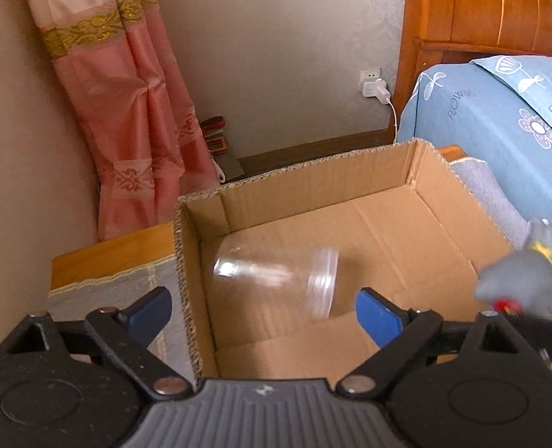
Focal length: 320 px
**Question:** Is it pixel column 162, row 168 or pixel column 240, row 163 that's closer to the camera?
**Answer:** Pixel column 162, row 168.

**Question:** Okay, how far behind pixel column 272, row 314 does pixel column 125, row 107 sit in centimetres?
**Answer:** Around 27.1 centimeters.

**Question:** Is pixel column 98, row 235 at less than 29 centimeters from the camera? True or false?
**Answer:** False.

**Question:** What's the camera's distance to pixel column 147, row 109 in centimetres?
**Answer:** Around 53.6 centimeters.

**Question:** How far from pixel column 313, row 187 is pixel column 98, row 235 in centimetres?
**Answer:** Around 48.9 centimeters.

